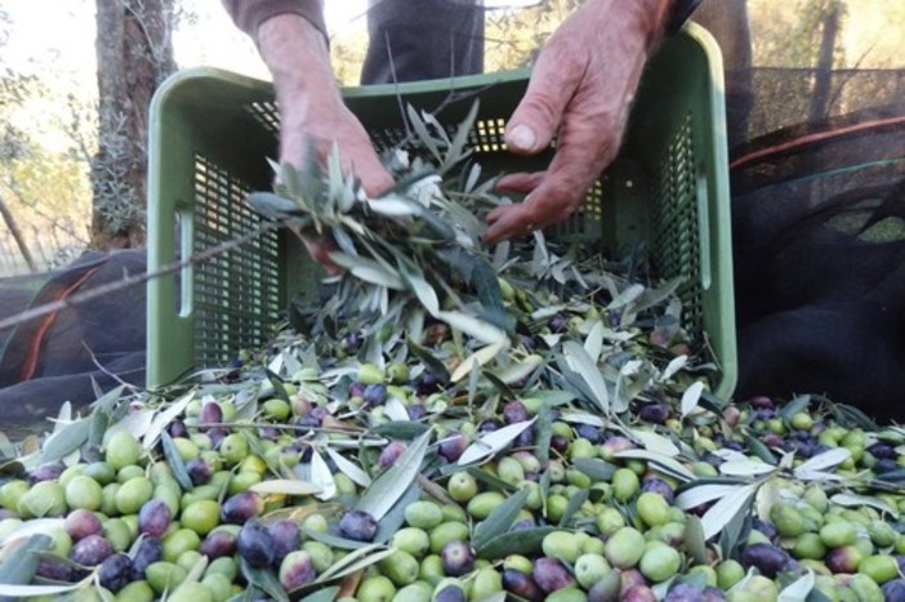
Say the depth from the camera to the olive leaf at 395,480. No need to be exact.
68 centimeters

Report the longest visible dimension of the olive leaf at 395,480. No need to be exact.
6 centimeters

